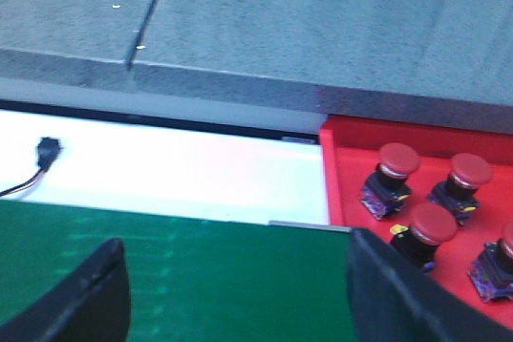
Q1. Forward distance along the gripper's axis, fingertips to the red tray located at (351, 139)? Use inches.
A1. 16.1 in

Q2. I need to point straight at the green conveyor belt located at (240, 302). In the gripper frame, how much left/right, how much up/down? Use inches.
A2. 0.1 in to the right and 6.0 in down

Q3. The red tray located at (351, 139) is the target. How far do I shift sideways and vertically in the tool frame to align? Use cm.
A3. 13.0 cm to the right and 11.7 cm down

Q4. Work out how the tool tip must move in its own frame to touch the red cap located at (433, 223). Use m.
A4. 0.159 m to the right, 0.127 m down and 0.241 m forward

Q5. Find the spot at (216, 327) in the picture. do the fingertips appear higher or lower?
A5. higher

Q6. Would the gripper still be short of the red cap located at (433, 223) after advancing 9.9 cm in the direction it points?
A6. yes

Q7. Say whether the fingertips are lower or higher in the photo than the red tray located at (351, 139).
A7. lower

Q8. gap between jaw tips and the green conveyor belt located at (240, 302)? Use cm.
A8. 23.1 cm

